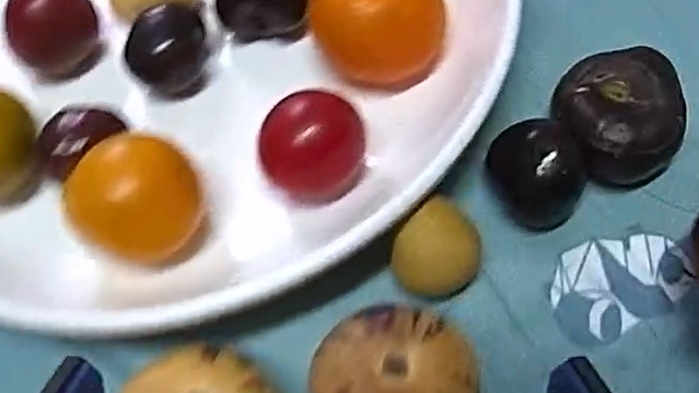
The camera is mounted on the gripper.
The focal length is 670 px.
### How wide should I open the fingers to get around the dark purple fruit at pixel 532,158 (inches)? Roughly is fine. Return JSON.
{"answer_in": 1}

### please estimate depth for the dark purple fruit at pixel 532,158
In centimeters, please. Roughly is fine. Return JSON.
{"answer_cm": 19}

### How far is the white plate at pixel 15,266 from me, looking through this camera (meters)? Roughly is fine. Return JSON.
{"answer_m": 0.20}

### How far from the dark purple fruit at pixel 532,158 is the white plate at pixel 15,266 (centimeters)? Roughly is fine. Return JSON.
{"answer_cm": 16}

